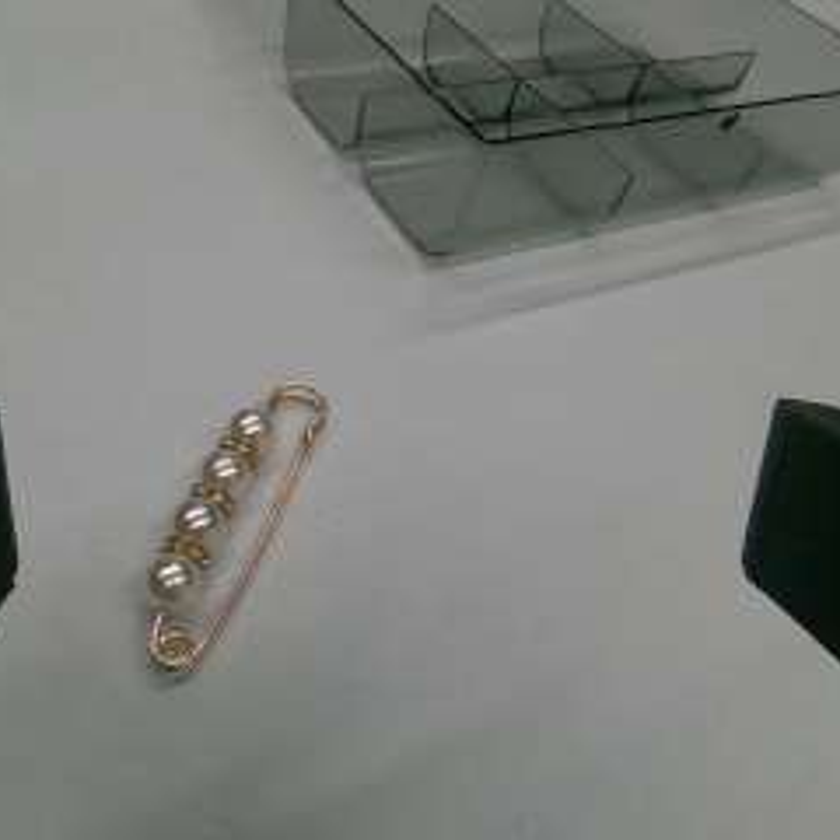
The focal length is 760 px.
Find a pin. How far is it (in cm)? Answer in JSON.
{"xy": [176, 572], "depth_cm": 14.5}
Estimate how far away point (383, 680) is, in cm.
14.5
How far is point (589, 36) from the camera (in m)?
0.299
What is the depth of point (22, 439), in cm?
16.9
